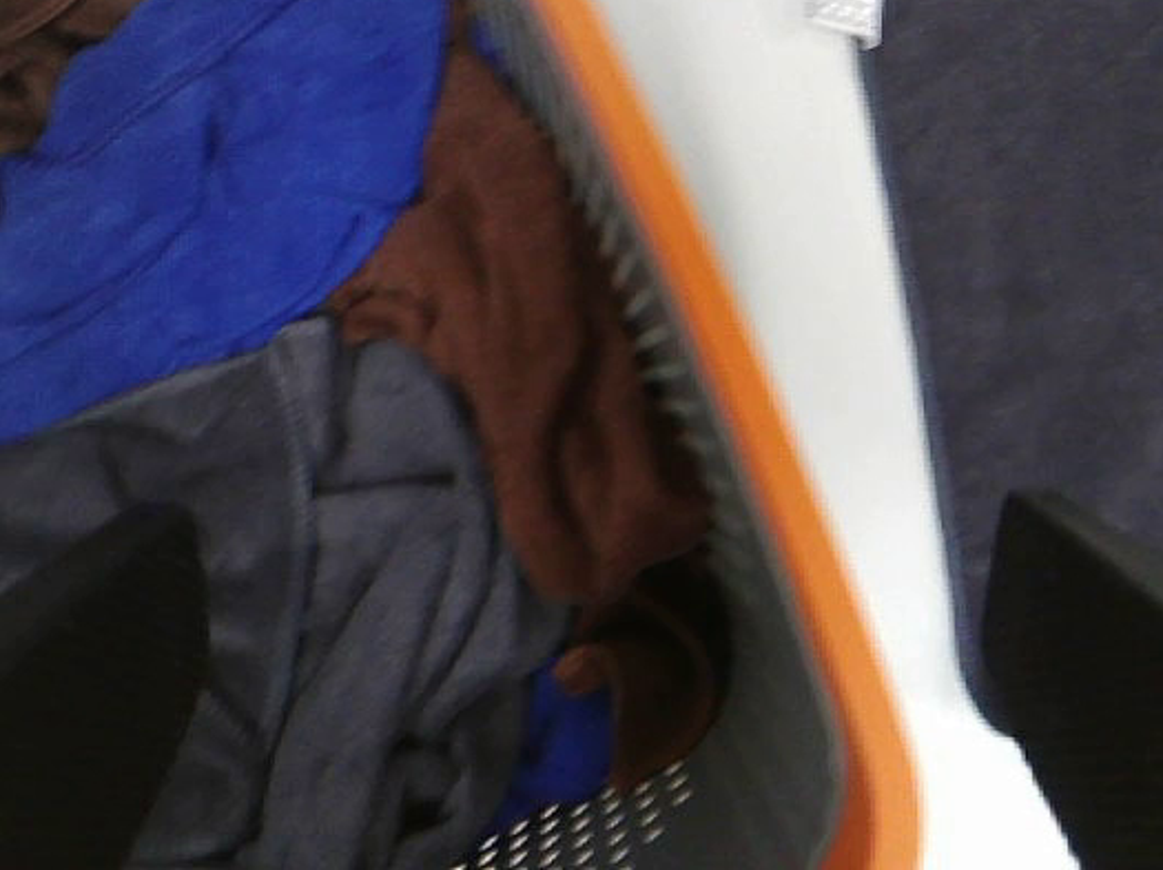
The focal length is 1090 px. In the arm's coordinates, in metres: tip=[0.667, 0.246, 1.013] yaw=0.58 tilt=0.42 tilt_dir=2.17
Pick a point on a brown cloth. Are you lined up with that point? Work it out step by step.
Brown cloth: pixel (537, 384)
Spot straight below the gripper: (587, 437)
Error right in the picture ≈ -0.015 m
Error up in the picture ≈ 0.015 m
Picture right, in the arm's axes = (cos(yaw), sin(yaw)) = (cos(0.58), sin(0.58)) = (0.836, 0.548)
Picture up, in the arm's axes = (-sin(yaw), cos(yaw)) = (-0.548, 0.836)
Move = error right * picture right + error up * picture up = -0.015 * (0.836, 0.548) + 0.015 * (-0.548, 0.836) = (-0.021, 0.004) m
Target = tip + move = (0.667, 0.246) + (-0.021, 0.004) = (0.646, 0.250) m
Length of the move = sqrt((-0.021)^2 + 0.004^2) = 0.021 m
Lined up (within 0.02 m)? 0.021 >= 0.02, so no
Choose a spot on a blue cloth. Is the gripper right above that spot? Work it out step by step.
Blue cloth: pixel (182, 184)
Spot straight below the gripper: (587, 437)
Error right in the picture ≈ -0.134 m
Error up in the picture ≈ 0.078 m
Picture right, in the arm's axes = (cos(yaw), sin(yaw)) = (cos(0.58), sin(0.58)) = (0.836, 0.548)
Picture up, in the arm's axes = (-sin(yaw), cos(yaw)) = (-0.548, 0.836)
Move = error right * picture right + error up * picture up = -0.134 * (0.836, 0.548) + 0.078 * (-0.548, 0.836) = (-0.155, -0.008) m
Target = tip + move = (0.667, 0.246) + (-0.155, -0.008) = (0.512, 0.238) m
Length of the move = sqrt((-0.155)^2 + (-0.008)^2) = 0.155 m
Lined up (within 0.02 m)? 0.155 >= 0.02, so no
